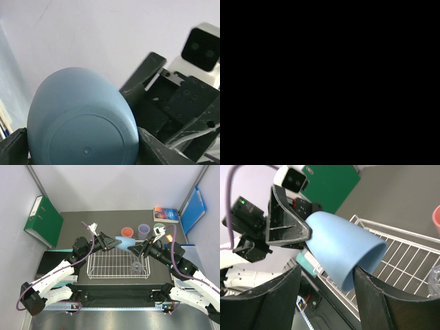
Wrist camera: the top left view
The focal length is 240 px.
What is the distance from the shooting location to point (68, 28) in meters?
0.722

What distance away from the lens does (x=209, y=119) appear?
0.753ft

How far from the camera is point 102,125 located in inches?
4.38

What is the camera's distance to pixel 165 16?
70.4 centimetres

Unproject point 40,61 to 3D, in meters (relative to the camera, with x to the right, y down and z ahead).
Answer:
(-0.224, -0.068, 0.758)

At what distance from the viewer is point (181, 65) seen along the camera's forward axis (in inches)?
11.63

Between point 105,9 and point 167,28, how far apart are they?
18.3 centimetres

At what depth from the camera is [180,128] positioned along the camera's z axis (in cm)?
26.2

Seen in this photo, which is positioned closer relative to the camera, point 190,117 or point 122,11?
point 190,117

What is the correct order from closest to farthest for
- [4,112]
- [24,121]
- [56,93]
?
1. [56,93]
2. [4,112]
3. [24,121]

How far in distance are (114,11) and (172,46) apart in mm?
194

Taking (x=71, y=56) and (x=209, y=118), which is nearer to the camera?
(x=209, y=118)

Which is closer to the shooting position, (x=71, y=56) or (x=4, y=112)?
(x=4, y=112)

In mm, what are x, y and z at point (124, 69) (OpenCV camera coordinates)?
(42, -39, 754)

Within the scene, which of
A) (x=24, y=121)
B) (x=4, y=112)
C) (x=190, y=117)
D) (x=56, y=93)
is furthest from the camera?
(x=24, y=121)

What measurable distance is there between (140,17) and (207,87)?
0.481m

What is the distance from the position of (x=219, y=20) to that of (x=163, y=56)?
0.553 feet

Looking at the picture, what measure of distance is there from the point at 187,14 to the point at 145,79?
19.73 inches

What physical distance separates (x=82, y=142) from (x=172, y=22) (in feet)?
2.143

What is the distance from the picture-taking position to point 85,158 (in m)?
0.113

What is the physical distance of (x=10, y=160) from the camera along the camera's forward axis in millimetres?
100

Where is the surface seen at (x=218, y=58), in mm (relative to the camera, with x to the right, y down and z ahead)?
(113, -25, 270)

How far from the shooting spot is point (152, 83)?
0.954ft
